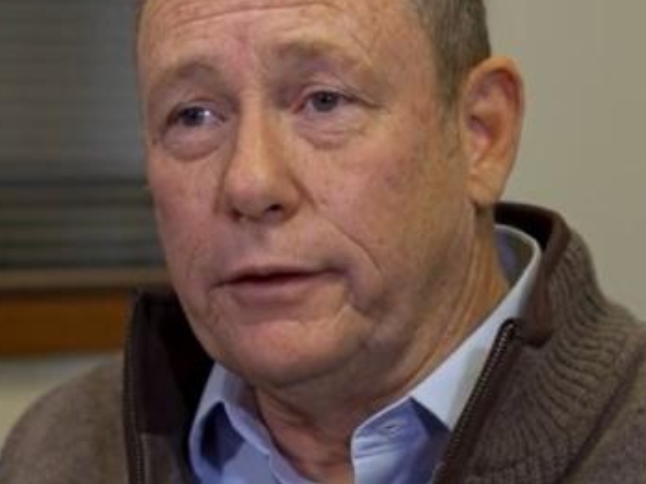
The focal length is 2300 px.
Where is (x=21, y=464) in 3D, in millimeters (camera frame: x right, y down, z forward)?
(-261, 193, 1981)

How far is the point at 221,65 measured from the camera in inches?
68.1

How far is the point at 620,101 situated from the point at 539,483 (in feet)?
5.39

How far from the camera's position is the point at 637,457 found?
5.50 feet

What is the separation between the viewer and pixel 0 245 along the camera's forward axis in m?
3.04

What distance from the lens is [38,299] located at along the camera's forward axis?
3.04 meters

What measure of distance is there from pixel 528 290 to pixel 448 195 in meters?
0.10

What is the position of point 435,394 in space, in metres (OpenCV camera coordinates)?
(0.08, 0.12, 1.75)

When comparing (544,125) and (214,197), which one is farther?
(544,125)

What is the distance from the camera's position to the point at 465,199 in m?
1.80

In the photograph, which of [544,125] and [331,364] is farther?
[544,125]

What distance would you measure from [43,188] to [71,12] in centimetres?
24

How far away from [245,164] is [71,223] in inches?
55.5

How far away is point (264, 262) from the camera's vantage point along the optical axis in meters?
1.71

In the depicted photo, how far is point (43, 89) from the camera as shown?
3.05 metres

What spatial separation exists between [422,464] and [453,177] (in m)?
0.22

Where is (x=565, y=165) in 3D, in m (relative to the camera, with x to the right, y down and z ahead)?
(0.33, -0.10, 3.21)

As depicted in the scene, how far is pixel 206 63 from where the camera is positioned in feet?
5.69

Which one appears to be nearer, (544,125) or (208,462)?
(208,462)

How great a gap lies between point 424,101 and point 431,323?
0.17 m

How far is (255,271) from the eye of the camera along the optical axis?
67.7 inches
